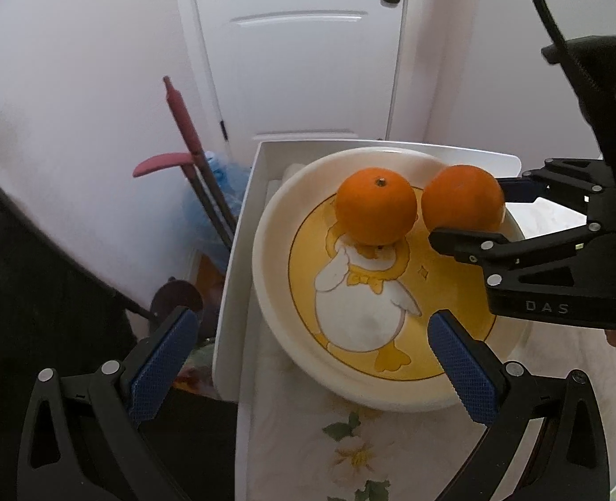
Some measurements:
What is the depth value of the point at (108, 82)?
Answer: approximately 17.2 inches
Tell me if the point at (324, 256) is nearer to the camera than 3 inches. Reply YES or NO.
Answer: NO
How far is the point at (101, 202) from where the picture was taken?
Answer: approximately 20.0 inches
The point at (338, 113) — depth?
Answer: approximately 41.6 inches
